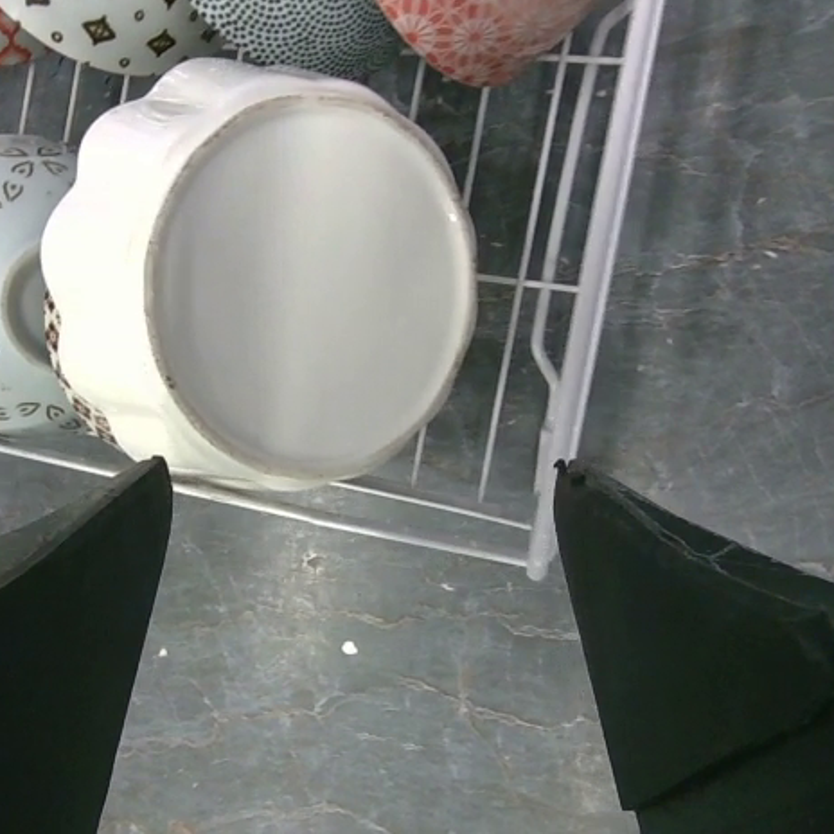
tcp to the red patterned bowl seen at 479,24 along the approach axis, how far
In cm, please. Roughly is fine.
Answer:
14
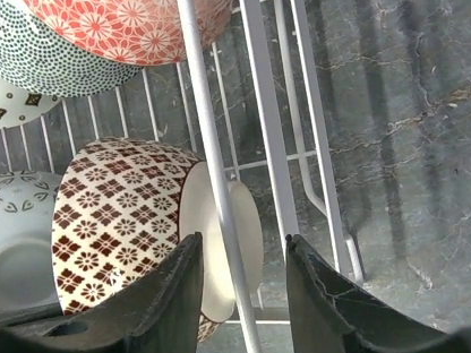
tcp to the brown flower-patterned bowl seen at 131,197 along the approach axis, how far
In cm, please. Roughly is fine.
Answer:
3
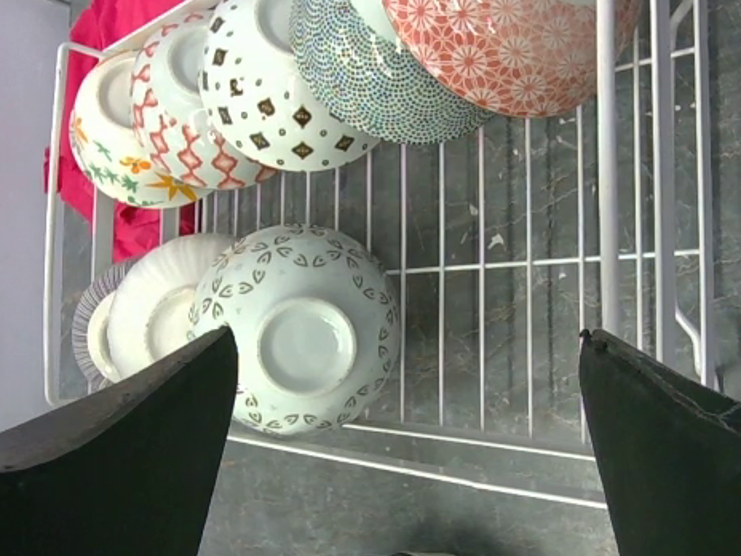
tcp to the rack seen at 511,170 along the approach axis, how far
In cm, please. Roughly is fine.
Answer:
19
